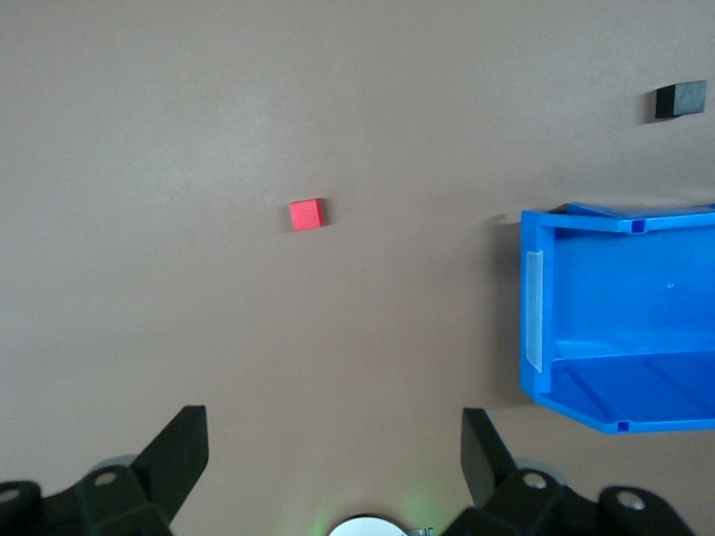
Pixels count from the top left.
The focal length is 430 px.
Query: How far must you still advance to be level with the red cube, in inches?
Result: 15.9 inches
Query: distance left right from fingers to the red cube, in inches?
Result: left 2.4 inches
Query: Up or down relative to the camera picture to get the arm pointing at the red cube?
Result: up
